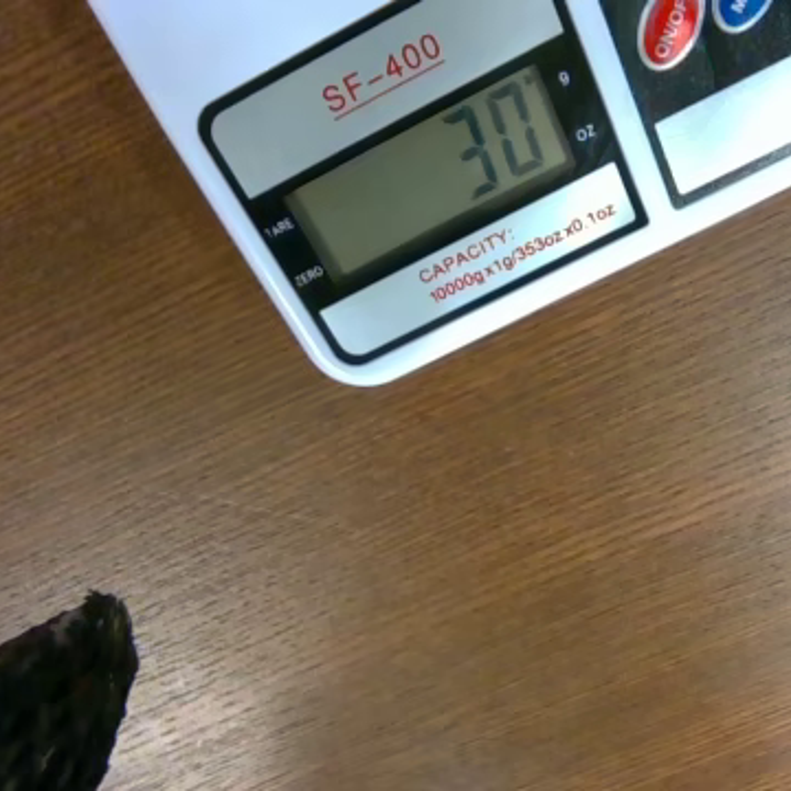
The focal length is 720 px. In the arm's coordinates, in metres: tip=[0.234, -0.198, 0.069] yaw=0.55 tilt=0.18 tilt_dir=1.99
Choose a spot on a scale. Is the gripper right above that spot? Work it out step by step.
Scale: pixel (451, 152)
Where the gripper would land: (469, 444)
Offset right in the picture ≈ -0.004 m
Offset up in the picture ≈ 0.066 m
Picture right, in the arm's axes = (cos(yaw), sin(yaw)) = (cos(0.55), sin(0.55)) = (0.853, 0.523)
Picture up, in the arm's axes = (-sin(yaw), cos(yaw)) = (-0.523, 0.853)
Move = offset right × picture right + offset up × picture up = -0.004 × (0.853, 0.523) + 0.066 × (-0.523, 0.853) = (-0.038, 0.054) m
New position = tip + move = (0.234, -0.198) + (-0.038, 0.054) = (0.196, -0.144) m
Length of the move = √((-0.038)² + 0.054²) = 0.066 m
Lined up (within 0.02 m)? 0.066 ≥ 0.02, so no
